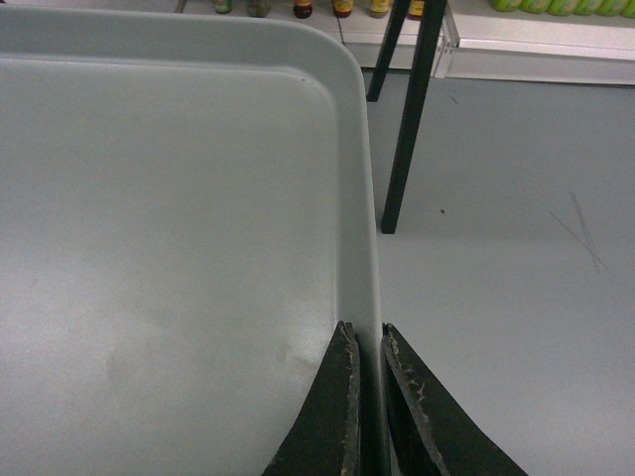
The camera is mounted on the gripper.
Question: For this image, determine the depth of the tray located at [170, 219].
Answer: 12 centimeters.

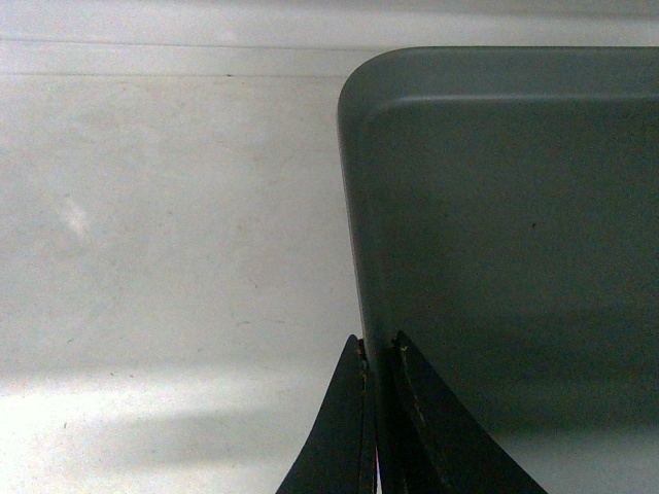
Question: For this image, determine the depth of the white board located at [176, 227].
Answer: 21 centimeters.

